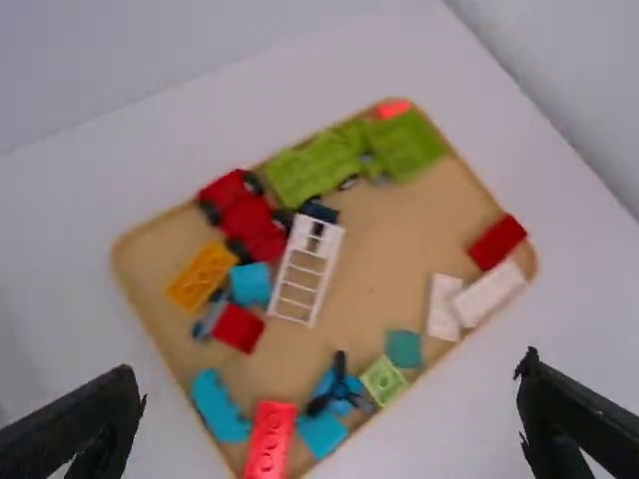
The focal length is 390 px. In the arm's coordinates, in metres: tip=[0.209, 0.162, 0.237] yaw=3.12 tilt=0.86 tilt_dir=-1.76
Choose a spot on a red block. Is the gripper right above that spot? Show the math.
Red block: pixel (506, 234)
Spot straight below the gripper: (270, 397)
Error right in the picture ≈ 0.245 m
Error up in the picture ≈ 0.163 m
Picture right, in the arm's axes = (cos(yaw), sin(yaw)) = (cos(3.12), sin(3.12)) = (-1.000, 0.022)
Picture up, in the arm's axes = (-sin(yaw), cos(yaw)) = (-0.022, -1.000)
Move = error right * picture right + error up * picture up = 0.245 * (-1.000, 0.022) + 0.163 * (-0.022, -1.000) = (-0.249, -0.158) m
New position = tip + move = (0.209, 0.162) + (-0.249, -0.158) = (-0.040, 0.004) m
Length of the move = sqrt((-0.249)^2 + (-0.158)^2) = 0.295 m
Lined up (within 0.02 m)? 0.295 >= 0.02, so no
